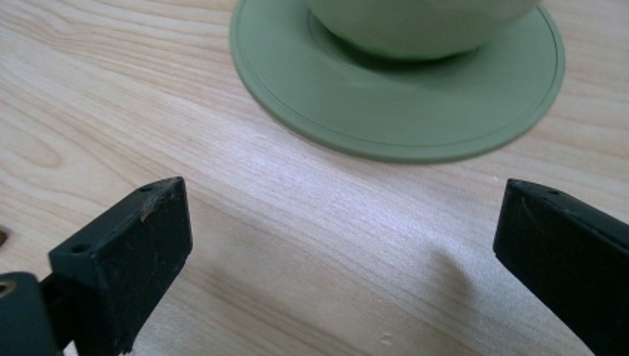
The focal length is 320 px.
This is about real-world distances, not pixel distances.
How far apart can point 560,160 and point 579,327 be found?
0.269 ft

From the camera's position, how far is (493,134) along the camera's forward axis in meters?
0.127

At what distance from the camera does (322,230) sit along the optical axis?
112 mm

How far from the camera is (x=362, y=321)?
0.321 feet

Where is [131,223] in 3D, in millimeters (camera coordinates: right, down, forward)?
(-36, 9, 63)

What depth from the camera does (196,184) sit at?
0.393 ft

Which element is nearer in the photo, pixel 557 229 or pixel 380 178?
pixel 557 229

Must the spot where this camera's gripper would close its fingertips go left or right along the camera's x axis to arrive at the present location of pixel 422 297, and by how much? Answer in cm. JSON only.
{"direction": "right", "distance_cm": 2.5}

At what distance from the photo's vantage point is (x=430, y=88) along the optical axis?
13.7 cm

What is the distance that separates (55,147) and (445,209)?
0.502 ft

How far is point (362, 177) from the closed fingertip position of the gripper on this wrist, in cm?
1.5

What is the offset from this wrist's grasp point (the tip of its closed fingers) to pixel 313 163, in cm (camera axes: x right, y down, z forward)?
(-0.9, -1.2, 1.2)

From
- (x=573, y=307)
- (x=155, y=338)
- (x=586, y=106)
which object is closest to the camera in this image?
(x=573, y=307)

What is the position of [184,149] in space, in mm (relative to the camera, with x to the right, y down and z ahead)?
(-51, -11, 128)

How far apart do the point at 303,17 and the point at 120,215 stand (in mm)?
133

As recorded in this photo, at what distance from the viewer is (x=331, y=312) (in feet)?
0.324

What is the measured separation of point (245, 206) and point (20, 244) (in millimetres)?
77

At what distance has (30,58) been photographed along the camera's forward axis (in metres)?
0.152

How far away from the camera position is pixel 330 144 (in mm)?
125

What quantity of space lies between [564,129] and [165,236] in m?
0.154

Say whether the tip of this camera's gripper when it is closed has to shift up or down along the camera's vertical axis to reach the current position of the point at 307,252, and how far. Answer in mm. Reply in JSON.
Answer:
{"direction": "down", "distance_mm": 19}

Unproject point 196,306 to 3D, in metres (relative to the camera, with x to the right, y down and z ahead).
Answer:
(-0.036, 0.040, 0.100)

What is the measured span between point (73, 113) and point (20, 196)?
0.040 meters

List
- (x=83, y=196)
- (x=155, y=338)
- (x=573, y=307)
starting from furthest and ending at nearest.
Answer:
(x=83, y=196), (x=155, y=338), (x=573, y=307)

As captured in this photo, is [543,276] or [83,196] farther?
[83,196]

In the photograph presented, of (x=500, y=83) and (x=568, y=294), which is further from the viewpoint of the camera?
(x=500, y=83)

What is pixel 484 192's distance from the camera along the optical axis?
0.119 m
